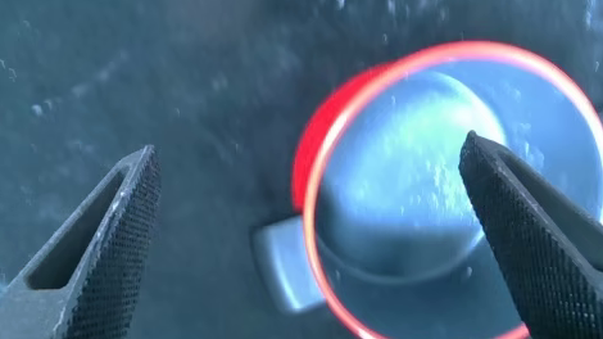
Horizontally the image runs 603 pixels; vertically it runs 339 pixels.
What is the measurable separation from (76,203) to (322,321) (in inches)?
6.28

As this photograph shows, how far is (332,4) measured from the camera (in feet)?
0.738

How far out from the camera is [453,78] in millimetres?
235

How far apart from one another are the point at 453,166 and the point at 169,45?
0.178 metres

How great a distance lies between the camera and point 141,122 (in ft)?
0.712

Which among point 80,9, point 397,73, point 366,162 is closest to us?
point 397,73

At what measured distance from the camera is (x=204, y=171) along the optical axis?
0.748ft

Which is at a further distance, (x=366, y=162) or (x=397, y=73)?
(x=366, y=162)

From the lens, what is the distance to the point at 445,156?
253 mm

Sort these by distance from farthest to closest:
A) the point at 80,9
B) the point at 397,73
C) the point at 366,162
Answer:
the point at 366,162 → the point at 80,9 → the point at 397,73

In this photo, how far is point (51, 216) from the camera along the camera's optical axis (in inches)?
8.52

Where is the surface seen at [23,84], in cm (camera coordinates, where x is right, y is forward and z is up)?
(-14.3, 20.4, 4.4)

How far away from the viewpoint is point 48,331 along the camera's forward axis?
6.6cm

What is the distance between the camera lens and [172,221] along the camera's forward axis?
0.753ft

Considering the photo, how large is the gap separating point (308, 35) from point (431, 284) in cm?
16.5

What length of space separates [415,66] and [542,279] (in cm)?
10.4

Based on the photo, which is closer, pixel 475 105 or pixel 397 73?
pixel 397 73

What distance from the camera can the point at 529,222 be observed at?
0.094 metres

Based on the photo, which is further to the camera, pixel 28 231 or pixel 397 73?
pixel 28 231

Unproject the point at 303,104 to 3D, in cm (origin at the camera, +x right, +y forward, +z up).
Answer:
(0.1, 23.2, 3.6)

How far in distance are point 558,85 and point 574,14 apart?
95mm

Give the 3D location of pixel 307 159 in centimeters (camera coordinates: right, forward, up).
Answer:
(0.3, 19.9, 0.5)

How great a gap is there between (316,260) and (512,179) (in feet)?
0.308
